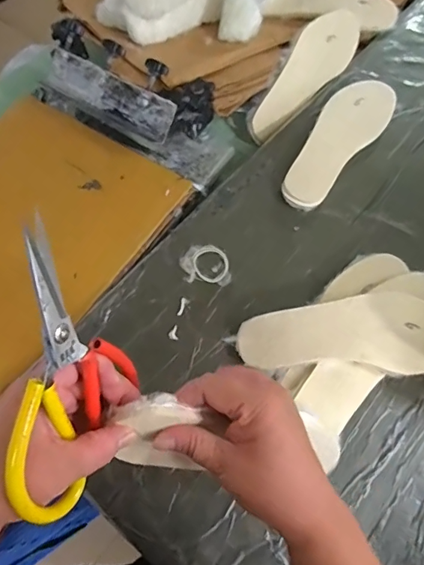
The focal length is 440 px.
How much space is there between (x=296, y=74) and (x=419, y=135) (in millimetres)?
221

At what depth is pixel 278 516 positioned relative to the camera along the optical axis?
0.274 metres

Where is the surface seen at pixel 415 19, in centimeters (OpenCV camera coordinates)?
(36.8, -47.5, 79.2)

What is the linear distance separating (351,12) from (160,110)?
0.411m

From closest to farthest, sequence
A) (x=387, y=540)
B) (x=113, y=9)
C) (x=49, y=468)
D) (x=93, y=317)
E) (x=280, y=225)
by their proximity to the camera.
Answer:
(x=49, y=468), (x=387, y=540), (x=93, y=317), (x=280, y=225), (x=113, y=9)

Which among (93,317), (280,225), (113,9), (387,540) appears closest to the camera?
(387,540)

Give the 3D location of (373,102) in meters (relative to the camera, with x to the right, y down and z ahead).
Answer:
(0.256, -0.285, 0.698)

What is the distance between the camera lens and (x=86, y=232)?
66.6 centimetres

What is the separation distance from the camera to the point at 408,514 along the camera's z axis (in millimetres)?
493

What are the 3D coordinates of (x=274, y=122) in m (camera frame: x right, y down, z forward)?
(0.103, -0.263, 0.723)

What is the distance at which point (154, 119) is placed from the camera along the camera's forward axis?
2.138ft

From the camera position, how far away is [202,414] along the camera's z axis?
0.309m

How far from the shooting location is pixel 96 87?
0.676m

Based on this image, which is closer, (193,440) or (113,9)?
(193,440)

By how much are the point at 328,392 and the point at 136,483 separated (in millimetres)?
241

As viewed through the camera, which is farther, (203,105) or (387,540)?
(203,105)

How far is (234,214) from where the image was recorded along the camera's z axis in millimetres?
643

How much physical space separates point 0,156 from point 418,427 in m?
0.701

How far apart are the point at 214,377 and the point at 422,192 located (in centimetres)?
51.3

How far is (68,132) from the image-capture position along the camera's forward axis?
27.44 inches

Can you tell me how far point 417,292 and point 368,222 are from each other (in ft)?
0.423

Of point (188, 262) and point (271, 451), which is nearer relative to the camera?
point (271, 451)

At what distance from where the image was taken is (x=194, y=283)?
23.58 inches
